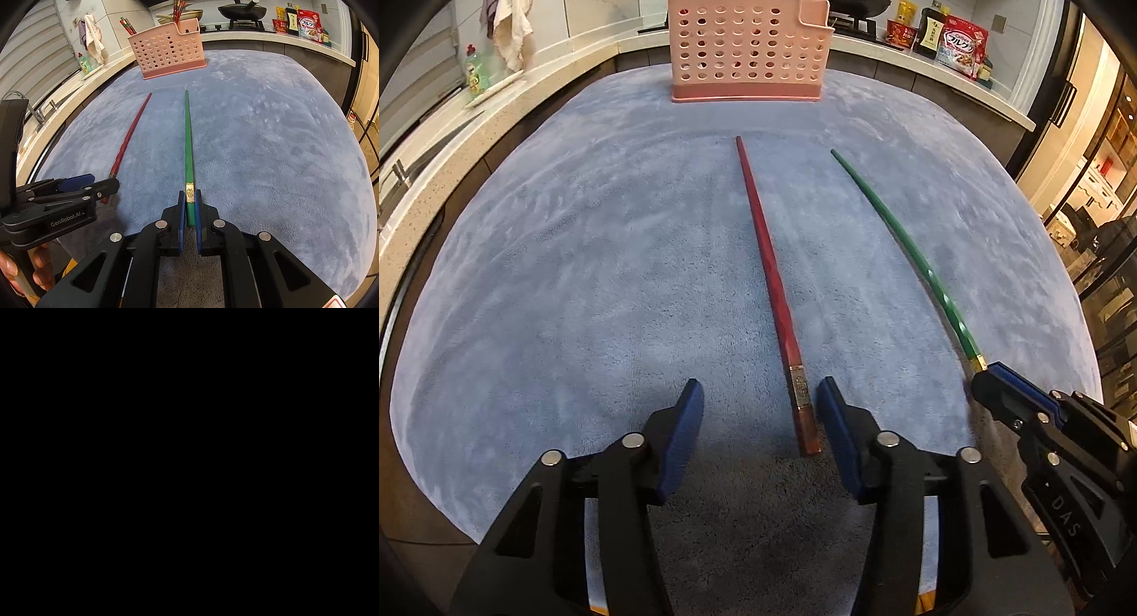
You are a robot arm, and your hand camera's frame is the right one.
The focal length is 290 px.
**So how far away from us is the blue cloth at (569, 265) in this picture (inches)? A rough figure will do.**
6

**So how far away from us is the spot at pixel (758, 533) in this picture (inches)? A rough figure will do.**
4

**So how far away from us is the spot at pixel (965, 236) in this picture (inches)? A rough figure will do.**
7

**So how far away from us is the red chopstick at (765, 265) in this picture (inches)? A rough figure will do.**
6

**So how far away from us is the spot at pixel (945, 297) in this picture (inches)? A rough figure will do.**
6

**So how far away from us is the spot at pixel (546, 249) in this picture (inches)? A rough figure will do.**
6

